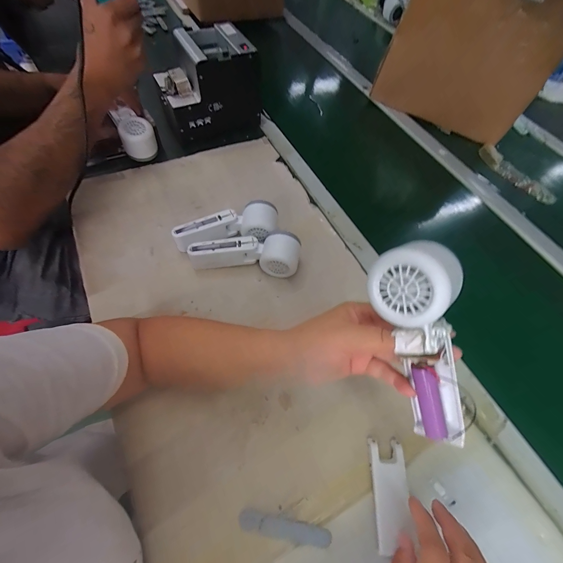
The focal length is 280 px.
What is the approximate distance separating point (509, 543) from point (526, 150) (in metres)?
0.870

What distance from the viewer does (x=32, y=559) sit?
0.165 m

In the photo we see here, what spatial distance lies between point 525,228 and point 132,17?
80.7 centimetres

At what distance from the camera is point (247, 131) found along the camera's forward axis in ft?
1.973

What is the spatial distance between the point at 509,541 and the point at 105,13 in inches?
31.08

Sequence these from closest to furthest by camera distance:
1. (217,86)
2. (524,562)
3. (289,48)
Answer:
1. (524,562)
2. (217,86)
3. (289,48)

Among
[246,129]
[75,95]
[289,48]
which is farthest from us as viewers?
[289,48]

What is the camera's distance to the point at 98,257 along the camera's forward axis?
435 millimetres

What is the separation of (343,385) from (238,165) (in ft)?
1.443

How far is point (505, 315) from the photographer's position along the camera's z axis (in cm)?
63.2

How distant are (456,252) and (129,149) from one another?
0.739 m

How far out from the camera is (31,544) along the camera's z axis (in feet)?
0.555

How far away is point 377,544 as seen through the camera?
0.941 feet

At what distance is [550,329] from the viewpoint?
582mm

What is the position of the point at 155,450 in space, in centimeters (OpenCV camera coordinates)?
(-14.5, 19.4, 32.0)

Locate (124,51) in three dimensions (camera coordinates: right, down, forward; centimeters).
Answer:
(-23.0, -33.8, 41.0)

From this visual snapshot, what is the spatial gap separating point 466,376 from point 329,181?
670mm

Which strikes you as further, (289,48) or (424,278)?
(289,48)

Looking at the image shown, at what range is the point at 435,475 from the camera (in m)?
0.328

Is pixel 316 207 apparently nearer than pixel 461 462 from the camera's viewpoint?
No

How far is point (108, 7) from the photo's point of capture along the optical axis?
363mm

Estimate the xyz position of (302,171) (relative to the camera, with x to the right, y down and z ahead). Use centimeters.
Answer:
(4.4, -23.2, 58.7)

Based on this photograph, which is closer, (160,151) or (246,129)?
(160,151)
